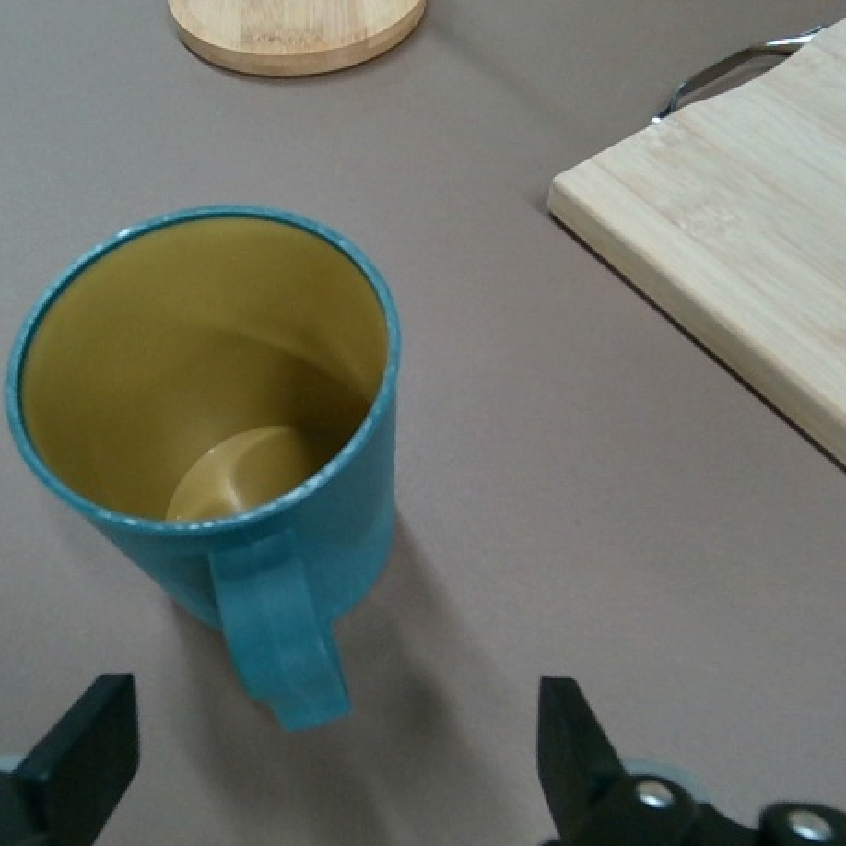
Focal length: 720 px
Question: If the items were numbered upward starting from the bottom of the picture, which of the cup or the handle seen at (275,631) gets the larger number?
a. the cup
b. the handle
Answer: a

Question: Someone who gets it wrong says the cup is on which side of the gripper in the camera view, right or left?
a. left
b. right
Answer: b

